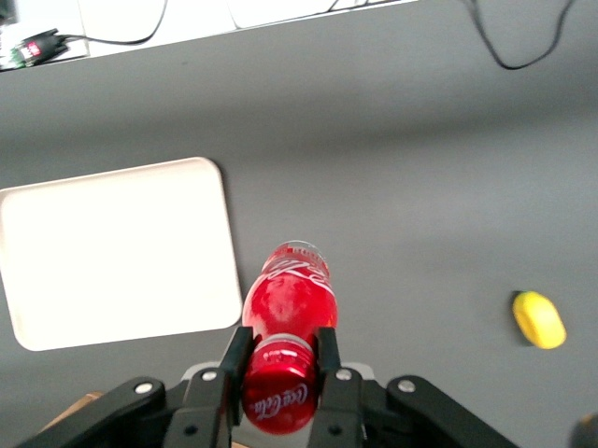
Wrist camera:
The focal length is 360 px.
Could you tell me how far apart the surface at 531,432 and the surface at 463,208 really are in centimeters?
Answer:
37.0 cm
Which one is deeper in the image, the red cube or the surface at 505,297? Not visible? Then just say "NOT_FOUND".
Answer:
NOT_FOUND
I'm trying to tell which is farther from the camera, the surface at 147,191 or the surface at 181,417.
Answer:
the surface at 147,191
